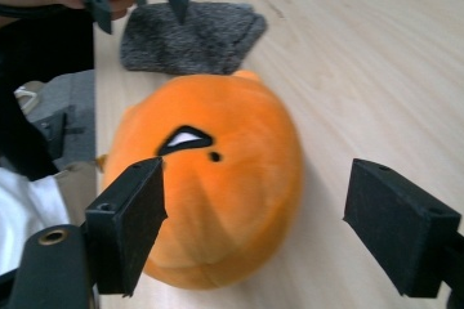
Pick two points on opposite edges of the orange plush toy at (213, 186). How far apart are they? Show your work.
Actual size ~ 11.2 cm
Endpoints: (165, 86), (254, 269)
Size in pixels = sqrt((254 - 165)**2 + (269 - 86)**2) = 203 px
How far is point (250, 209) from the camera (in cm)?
12.6
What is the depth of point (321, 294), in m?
0.177
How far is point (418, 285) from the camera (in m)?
0.070
